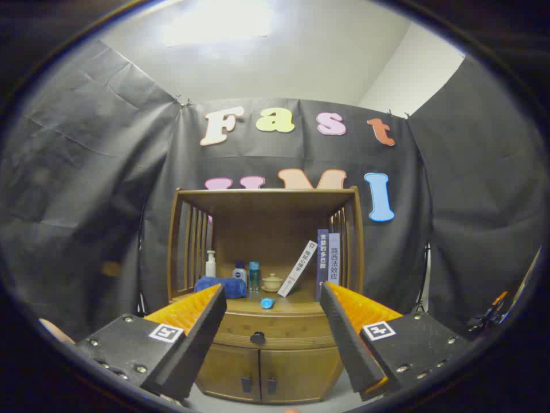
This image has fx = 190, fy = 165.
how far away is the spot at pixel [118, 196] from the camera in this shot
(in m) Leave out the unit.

0.657

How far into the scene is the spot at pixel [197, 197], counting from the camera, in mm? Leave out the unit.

577

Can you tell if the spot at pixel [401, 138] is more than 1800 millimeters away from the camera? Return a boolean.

False

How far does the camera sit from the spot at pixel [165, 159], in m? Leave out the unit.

0.974

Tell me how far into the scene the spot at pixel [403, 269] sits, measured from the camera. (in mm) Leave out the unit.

778

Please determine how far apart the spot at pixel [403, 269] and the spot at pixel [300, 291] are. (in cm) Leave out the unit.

59.8

